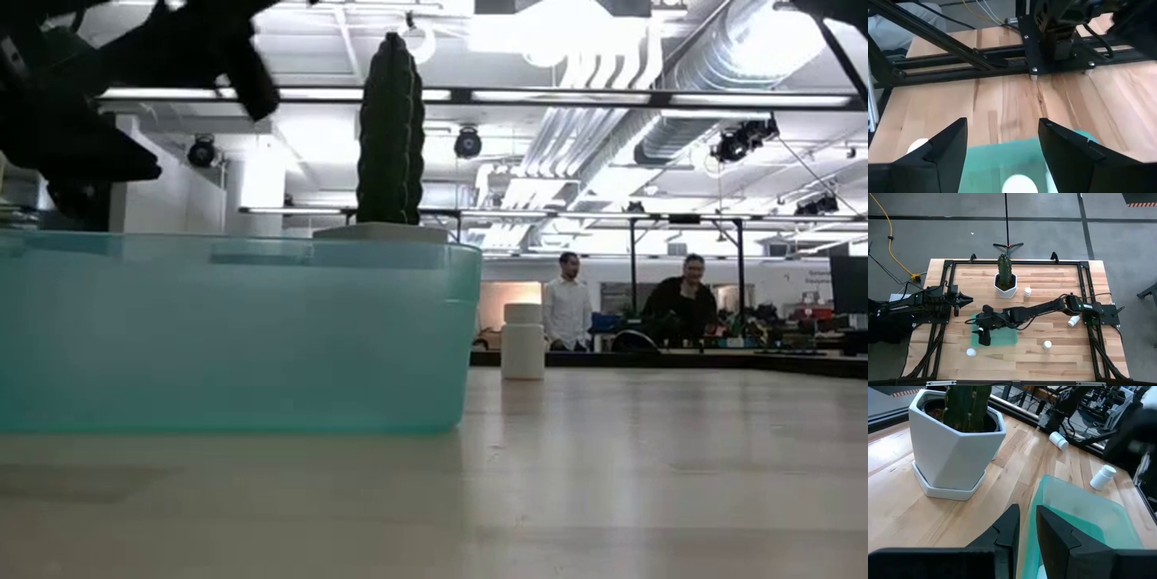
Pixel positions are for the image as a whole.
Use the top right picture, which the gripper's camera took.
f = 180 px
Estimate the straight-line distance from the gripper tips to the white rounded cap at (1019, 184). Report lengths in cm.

10.5 cm.

